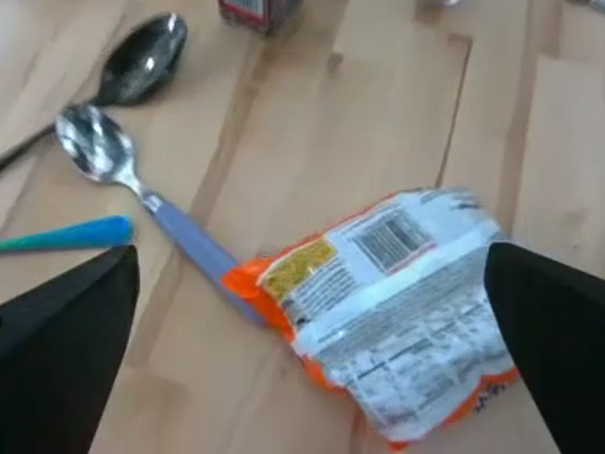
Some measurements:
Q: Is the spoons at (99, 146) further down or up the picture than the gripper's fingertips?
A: Up
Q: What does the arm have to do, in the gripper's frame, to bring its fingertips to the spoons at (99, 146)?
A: Left: 10.7 cm, down: 2.8 cm, forward: 18.4 cm
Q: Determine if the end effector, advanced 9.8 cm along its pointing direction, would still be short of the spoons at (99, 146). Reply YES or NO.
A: YES
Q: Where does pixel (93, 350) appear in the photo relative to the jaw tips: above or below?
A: Below
